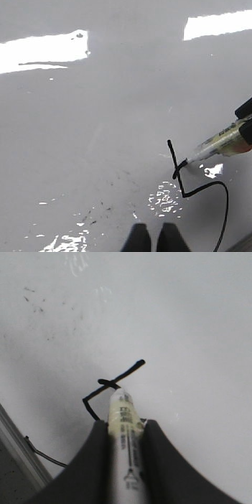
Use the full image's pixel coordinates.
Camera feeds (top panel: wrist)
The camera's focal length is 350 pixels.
Say whether the whiteboard at column 34, row 134 is left of the gripper. Return a boolean.
=> True
From this vantage point, how far off is the whiteboard at column 34, row 134?
=> 27 cm
